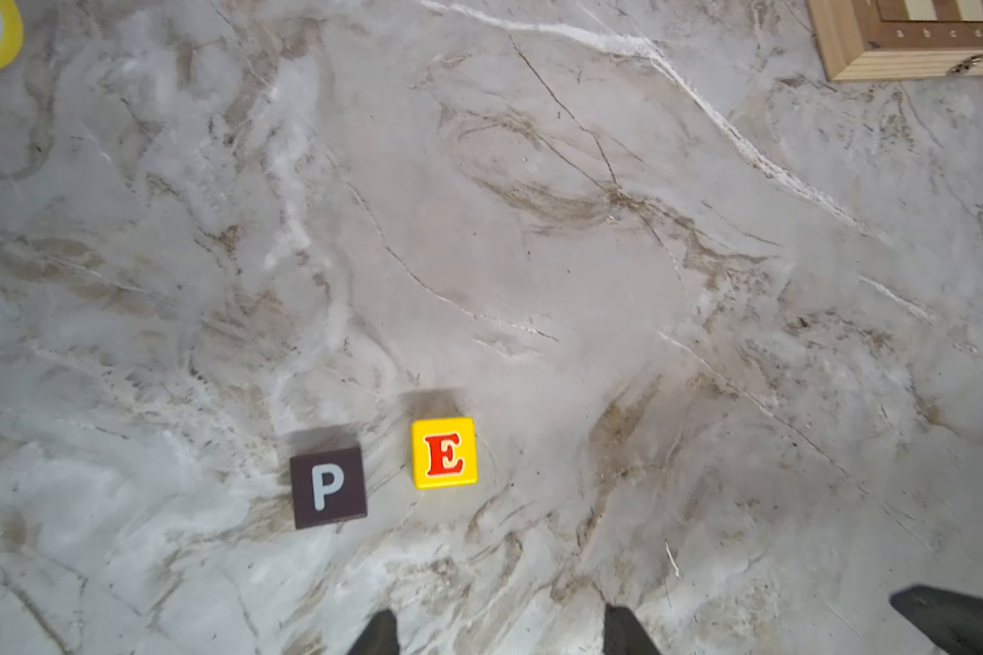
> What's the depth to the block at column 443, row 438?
0.22 m
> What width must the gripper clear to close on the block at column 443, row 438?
0.03 m
